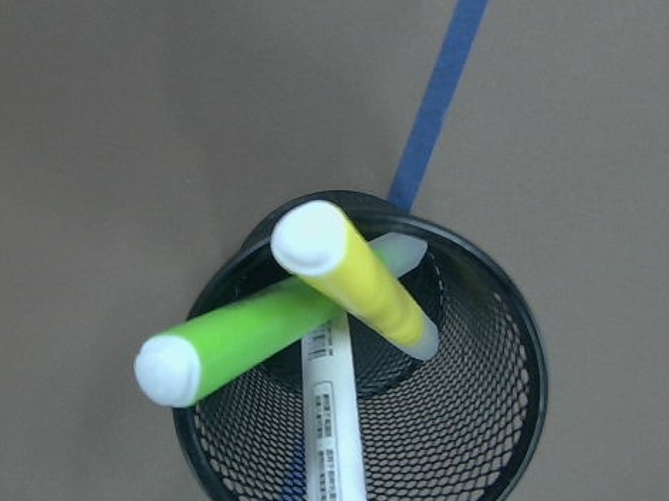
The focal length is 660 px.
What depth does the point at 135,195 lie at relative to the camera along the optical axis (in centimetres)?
23.9

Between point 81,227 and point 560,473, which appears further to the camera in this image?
point 560,473

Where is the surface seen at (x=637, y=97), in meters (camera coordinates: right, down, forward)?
(0.107, -0.054, 0.242)

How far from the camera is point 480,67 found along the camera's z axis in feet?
0.779

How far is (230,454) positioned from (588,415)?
0.508 feet

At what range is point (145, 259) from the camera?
24.4 cm

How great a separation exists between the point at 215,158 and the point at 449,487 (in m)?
0.136

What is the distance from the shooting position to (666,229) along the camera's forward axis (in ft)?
0.824

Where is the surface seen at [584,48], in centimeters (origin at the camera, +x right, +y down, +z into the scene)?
(8.7, -7.1, 23.8)

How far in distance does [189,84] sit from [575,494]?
0.220 m

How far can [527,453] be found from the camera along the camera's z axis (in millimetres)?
162

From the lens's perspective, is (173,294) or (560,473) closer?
(173,294)

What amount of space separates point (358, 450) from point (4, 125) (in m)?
0.172

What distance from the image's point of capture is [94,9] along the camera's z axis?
8.95 inches

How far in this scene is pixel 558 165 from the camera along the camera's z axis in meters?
0.245

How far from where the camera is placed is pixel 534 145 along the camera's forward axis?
243mm

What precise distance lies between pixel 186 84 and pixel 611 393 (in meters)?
0.199

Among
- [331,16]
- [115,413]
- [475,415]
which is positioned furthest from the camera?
[115,413]

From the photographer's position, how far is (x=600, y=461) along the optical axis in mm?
267

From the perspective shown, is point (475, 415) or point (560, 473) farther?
point (560, 473)

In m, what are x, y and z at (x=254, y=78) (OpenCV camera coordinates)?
(-0.028, -0.061, 0.234)

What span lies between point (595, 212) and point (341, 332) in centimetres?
12.1

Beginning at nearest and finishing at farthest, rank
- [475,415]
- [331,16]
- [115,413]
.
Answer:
[475,415] → [331,16] → [115,413]
